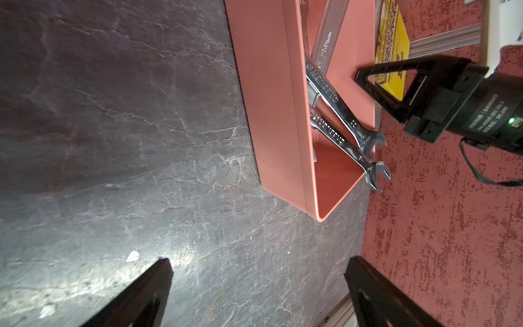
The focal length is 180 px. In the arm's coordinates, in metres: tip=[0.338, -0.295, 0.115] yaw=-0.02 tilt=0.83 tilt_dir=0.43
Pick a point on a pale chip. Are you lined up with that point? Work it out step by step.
Pale chip: at (133, 255)
Going straight down, the gripper lands at: (180, 209)
Gap right in the picture ≈ -0.039 m
Gap up in the picture ≈ -0.026 m
Picture right, in the arm's axes = (cos(yaw), sin(yaw)) = (cos(-0.02), sin(-0.02)) = (1.000, -0.020)
Picture up, in the arm's axes = (-sin(yaw), cos(yaw)) = (0.020, 1.000)
Move = gap right * picture right + gap up * picture up = -0.039 * (1.000, -0.020) + (-0.026) * (0.020, 1.000) = (-0.040, -0.025) m
Goal = tip + move = (0.338, -0.295) + (-0.040, -0.025) = (0.298, -0.320) m
Distance to move = sqrt((-0.040)^2 + (-0.025)^2) = 0.047 m
Lined up (within 0.02 m)? 0.047 >= 0.02, so no
